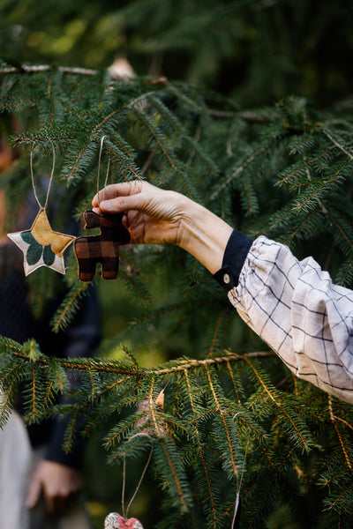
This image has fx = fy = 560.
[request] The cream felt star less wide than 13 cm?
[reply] Yes
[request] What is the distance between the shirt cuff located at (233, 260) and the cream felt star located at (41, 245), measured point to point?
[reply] 23.7 cm
